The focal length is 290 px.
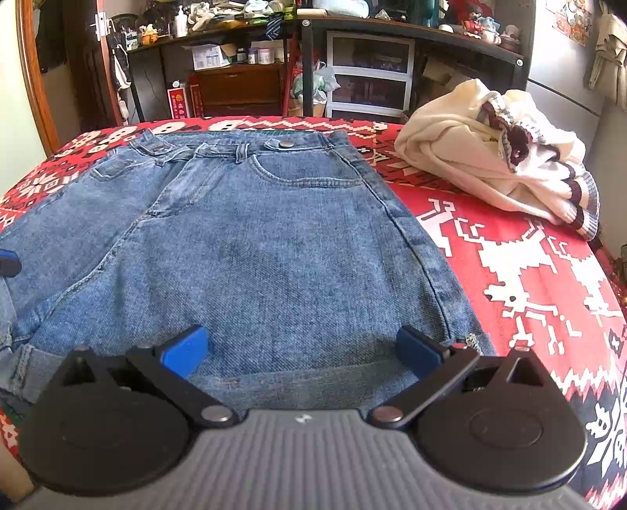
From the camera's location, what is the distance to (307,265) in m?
0.194

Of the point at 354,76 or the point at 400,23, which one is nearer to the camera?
the point at 400,23

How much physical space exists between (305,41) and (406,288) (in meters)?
1.217

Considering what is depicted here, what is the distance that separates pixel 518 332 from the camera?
15.2 cm

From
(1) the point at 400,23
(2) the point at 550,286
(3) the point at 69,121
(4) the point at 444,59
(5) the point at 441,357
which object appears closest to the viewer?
(5) the point at 441,357

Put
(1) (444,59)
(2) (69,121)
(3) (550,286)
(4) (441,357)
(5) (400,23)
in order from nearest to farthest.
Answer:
(4) (441,357)
(3) (550,286)
(5) (400,23)
(1) (444,59)
(2) (69,121)

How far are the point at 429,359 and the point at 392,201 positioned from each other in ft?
0.567

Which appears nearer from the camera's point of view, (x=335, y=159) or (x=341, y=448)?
(x=341, y=448)

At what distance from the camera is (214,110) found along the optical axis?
1.436 metres

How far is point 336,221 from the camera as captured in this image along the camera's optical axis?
0.227 m

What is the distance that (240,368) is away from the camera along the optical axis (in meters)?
0.141

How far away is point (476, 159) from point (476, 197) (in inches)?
2.08

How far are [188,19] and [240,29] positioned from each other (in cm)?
34.5

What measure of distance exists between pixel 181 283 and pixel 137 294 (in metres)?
0.034

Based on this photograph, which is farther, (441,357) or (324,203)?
(324,203)

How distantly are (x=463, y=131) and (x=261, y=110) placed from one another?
54.07 inches

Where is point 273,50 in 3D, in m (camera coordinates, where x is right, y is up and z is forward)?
(-0.146, 1.047, 1.191)

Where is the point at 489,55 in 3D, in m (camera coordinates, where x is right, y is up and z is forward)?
(0.783, 0.847, 0.802)

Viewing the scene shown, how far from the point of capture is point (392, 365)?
0.139 meters

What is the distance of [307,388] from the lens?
0.131 m

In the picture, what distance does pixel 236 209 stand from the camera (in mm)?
239

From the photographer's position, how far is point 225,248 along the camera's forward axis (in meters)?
0.207

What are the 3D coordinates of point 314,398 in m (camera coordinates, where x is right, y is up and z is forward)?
(0.006, -0.066, 0.127)
